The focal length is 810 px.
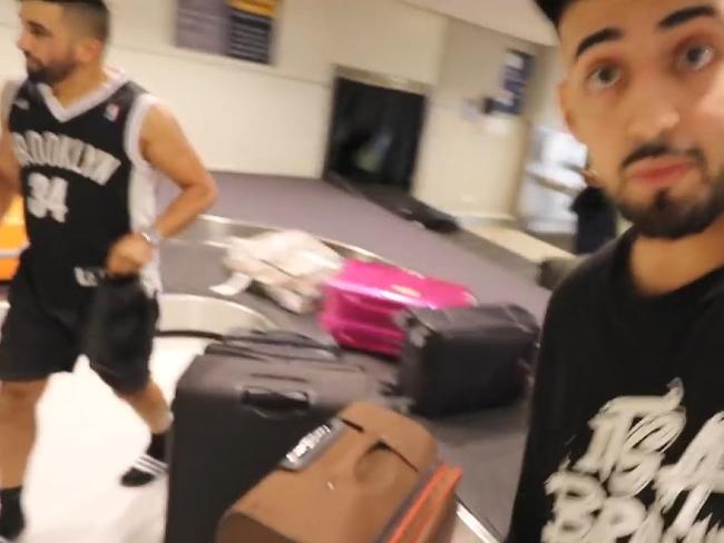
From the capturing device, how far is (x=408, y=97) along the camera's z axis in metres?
6.66

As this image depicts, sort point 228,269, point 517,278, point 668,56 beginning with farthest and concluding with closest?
point 517,278 → point 228,269 → point 668,56

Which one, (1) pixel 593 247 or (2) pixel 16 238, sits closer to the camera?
(2) pixel 16 238

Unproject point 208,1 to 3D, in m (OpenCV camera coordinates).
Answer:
(-0.99, -1.74, 5.21)

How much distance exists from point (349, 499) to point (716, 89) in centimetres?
76

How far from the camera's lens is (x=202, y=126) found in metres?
5.43

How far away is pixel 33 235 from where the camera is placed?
192 centimetres

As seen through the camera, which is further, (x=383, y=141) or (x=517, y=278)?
(x=383, y=141)

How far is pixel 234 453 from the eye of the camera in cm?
173

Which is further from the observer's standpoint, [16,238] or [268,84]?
[268,84]

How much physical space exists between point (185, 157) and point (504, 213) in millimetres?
6251

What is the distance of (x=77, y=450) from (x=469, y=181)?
5.59 meters

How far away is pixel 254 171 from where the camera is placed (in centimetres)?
586

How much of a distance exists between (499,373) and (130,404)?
3.76 ft

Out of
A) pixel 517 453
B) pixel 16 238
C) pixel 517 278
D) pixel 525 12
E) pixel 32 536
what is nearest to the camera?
pixel 32 536

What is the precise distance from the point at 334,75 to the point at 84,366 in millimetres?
3771

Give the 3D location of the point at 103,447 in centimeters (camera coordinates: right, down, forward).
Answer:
(-77, 52, 240)

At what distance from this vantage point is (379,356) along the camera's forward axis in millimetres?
2986

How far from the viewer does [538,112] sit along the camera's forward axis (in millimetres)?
7688

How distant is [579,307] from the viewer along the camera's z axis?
0.92 m

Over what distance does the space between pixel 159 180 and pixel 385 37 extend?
4.58m

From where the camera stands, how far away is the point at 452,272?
427 cm

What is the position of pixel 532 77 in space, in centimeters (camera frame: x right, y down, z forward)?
(164, -187, 776)
